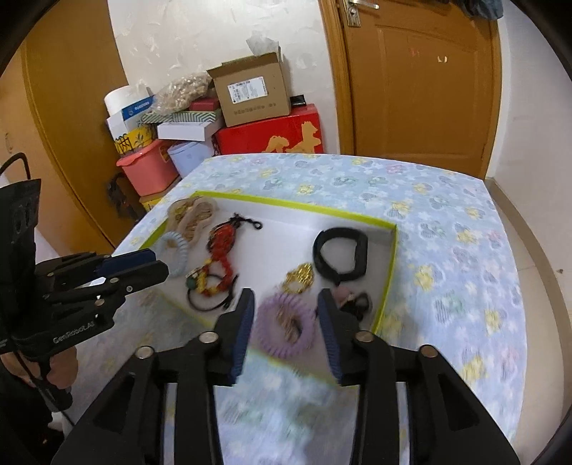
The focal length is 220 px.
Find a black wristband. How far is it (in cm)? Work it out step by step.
Position in the image: (324, 268)
Edges: (313, 256), (367, 256)
Apparent size = 367 - 313 = 54 px
True size ~ 5.0 cm
Distance from the camera = focal length * true size / apparent size = 220 * 5.0 / 54 = 20.4 cm
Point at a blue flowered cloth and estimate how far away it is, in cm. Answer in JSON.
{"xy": [453, 297], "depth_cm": 15.8}
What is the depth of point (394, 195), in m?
0.27
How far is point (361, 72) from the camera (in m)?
0.63
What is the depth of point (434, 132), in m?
0.76
